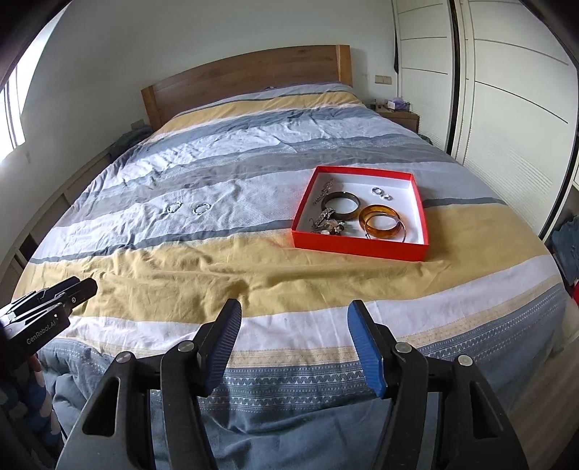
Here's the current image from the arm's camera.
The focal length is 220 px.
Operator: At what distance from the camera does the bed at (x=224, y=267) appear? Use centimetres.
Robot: 33.4 cm
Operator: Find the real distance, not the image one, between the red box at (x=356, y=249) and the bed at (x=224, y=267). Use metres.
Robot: 0.201 m
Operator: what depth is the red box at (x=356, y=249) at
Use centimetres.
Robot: 31.4 cm
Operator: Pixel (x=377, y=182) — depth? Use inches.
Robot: 17.3 in
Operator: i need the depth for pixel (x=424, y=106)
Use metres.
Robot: 1.311 m
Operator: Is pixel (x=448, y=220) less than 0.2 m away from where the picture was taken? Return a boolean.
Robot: false
